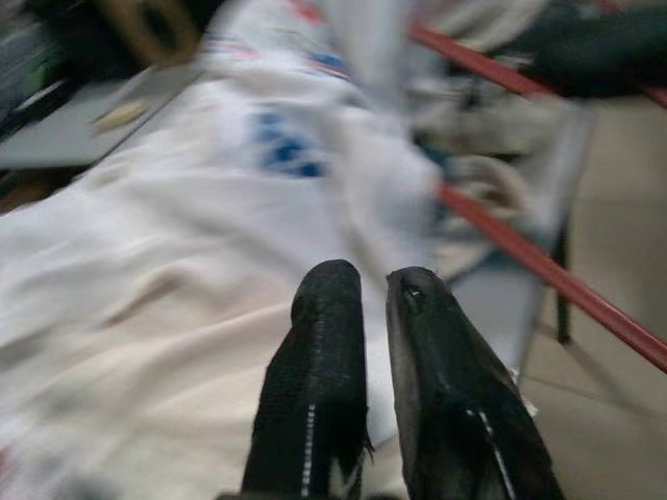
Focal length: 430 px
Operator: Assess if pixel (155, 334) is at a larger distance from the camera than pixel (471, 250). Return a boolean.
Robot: False
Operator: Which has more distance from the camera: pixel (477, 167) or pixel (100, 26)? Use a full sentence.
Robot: Seen from the camera, of pixel (100, 26) and pixel (477, 167) the further one is pixel (100, 26).
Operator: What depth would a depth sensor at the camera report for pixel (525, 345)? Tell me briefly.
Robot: The range from the camera to pixel (525, 345) is 0.237 m.
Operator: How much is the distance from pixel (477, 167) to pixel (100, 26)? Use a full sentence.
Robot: The segment joining pixel (477, 167) and pixel (100, 26) has a length of 1.003 m.
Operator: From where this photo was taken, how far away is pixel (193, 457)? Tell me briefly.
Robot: In camera coordinates, pixel (193, 457) has a depth of 0.176 m.
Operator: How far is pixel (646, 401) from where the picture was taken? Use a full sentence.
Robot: From the viewpoint of this photo, pixel (646, 401) is 0.810 m away.
